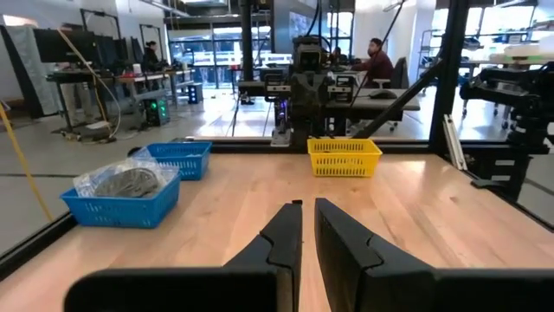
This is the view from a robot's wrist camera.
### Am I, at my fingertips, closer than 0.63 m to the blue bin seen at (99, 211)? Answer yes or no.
Yes

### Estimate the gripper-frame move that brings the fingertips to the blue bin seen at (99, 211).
Left by 0.289 m, then down by 0.167 m, then forward by 0.278 m

